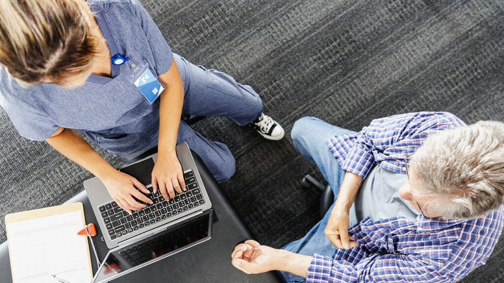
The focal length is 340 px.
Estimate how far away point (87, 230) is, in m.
1.061
